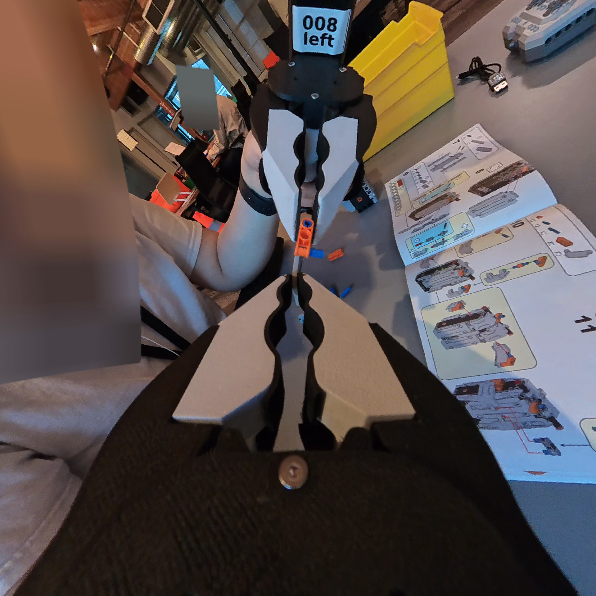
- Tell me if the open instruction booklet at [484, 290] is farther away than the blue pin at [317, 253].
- yes
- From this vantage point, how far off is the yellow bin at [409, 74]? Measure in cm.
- about 35.7 centimeters
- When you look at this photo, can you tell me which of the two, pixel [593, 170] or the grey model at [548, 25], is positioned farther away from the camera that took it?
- the grey model at [548, 25]
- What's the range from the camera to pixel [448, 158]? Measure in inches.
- about 12.5 inches
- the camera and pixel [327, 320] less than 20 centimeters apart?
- yes
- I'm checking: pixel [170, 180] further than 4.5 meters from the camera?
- no
